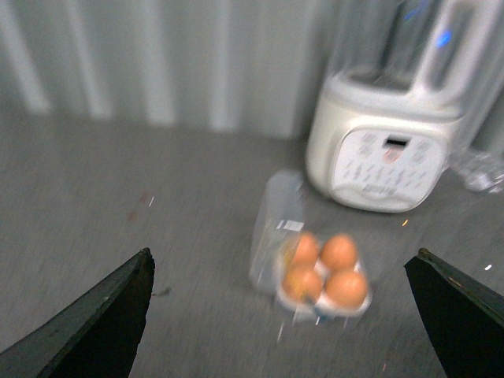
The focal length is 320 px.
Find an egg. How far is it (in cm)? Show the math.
Pixel: (347, 285)
Endpoints: (325, 284), (367, 293)
Size in pixels = √((367 - 325)² + (293 - 284)²) = 43 px
Physical size ≈ 4.1 cm
Depth = focal length · physical size / size in pixels = 320 · 4.1 / 43 = 30.5 cm
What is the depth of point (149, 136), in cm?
69.5
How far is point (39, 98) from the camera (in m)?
0.74
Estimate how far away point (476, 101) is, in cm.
63.6
